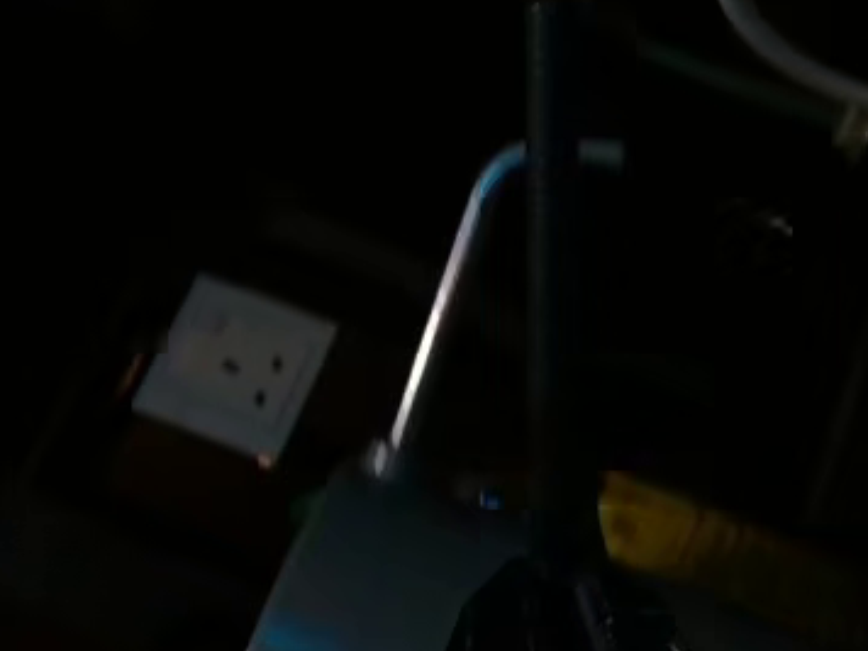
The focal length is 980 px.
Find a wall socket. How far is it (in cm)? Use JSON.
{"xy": [232, 374], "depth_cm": 50.6}
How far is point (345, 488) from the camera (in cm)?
28.4
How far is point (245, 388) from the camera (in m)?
0.503
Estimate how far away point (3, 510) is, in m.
0.482
